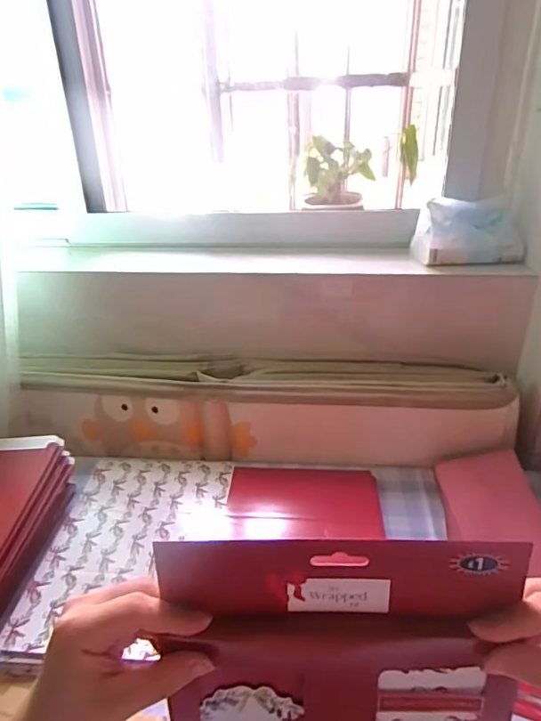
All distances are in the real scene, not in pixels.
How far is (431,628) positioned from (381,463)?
403 mm

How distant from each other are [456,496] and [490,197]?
434 millimetres

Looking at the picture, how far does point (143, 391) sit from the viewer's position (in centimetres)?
67.1

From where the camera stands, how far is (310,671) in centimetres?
27.9

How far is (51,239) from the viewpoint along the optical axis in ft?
2.359

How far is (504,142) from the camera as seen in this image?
2.298ft

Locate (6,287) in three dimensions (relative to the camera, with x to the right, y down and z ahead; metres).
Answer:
(-0.324, -0.089, 0.625)

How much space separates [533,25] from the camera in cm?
63.5

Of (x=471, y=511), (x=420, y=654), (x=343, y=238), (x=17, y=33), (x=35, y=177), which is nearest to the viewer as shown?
(x=420, y=654)

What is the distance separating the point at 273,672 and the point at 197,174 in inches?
35.96

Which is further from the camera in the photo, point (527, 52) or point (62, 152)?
point (62, 152)

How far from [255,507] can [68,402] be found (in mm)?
290

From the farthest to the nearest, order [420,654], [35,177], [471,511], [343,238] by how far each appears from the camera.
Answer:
[343,238] → [35,177] → [471,511] → [420,654]

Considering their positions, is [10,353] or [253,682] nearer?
[253,682]

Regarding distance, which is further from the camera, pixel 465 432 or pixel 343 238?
pixel 343 238

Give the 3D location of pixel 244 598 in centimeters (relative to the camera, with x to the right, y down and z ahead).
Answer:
(-1.4, 13.0, 27.8)

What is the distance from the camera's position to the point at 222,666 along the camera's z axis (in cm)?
27.8

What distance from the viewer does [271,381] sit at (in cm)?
66.3

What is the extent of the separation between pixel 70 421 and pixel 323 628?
0.507 metres

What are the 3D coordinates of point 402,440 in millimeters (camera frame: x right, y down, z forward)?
(173, 105, 668)

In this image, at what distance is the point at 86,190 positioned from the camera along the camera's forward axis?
2.628 feet

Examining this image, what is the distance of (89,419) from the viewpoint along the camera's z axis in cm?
68.6

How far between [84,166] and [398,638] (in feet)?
2.526
